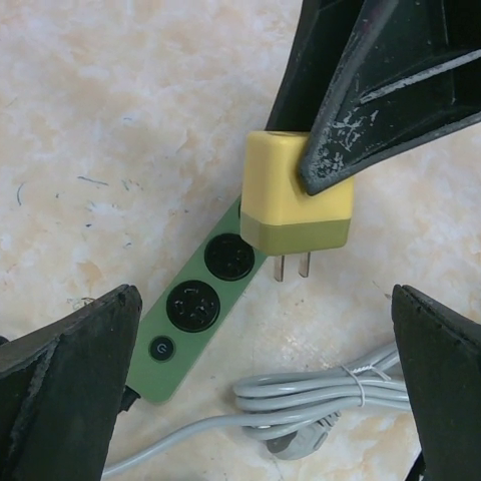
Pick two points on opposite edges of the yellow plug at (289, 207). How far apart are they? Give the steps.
Actual size ≈ 4.4 cm
Edge pixels: (242, 204), (352, 211)
Apparent size = sqrt((352 - 242)^2 + (211 - 204)^2) = 110 px
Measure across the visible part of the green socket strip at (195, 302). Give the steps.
Actual size ≈ 4.5 cm
Edge pixels: (170, 284), (222, 321)
Apparent size = sqrt((222 - 170)^2 + (321 - 284)^2) = 64 px
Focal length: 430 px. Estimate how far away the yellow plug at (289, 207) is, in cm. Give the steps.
Distance = focal length * actual size / apparent size = 430 * 4.4 / 110 = 17.2 cm
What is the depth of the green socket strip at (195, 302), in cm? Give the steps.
Distance = focal length * actual size / apparent size = 430 * 4.5 / 64 = 30.2 cm
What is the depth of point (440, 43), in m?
0.159
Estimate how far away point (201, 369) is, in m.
0.315
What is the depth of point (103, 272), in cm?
32.5
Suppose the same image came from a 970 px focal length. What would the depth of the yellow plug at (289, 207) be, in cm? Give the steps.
Distance = focal length * actual size / apparent size = 970 * 4.4 / 110 = 38.8 cm
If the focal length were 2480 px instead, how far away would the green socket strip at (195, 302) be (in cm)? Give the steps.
Distance = focal length * actual size / apparent size = 2480 * 4.5 / 64 = 174.4 cm
